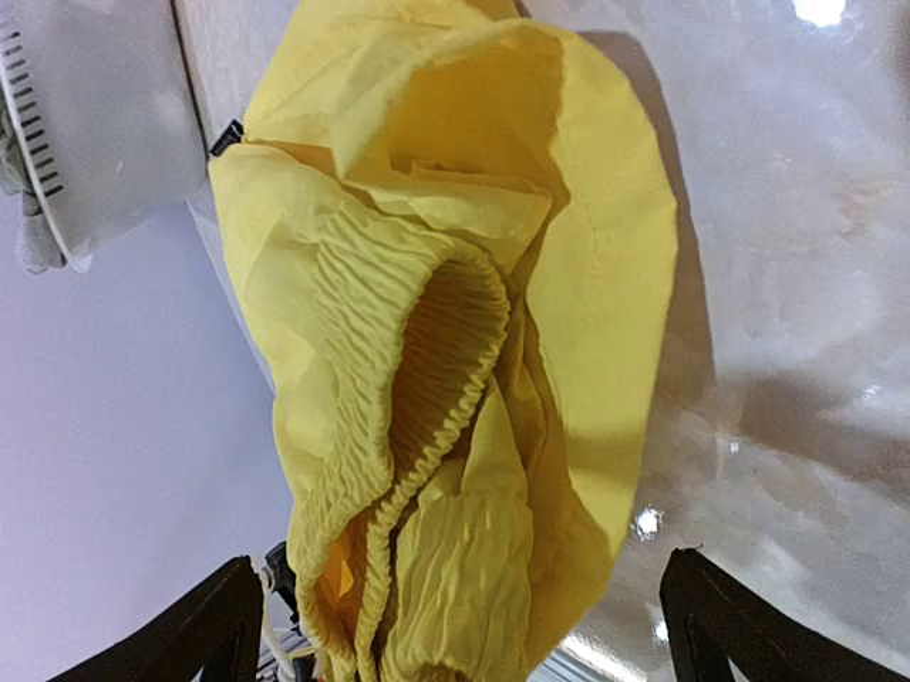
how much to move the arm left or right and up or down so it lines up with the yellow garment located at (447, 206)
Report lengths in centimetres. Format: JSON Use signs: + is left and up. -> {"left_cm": 0.3, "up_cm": 6.9}
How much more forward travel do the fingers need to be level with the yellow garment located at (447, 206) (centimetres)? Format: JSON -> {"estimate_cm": 4.9}
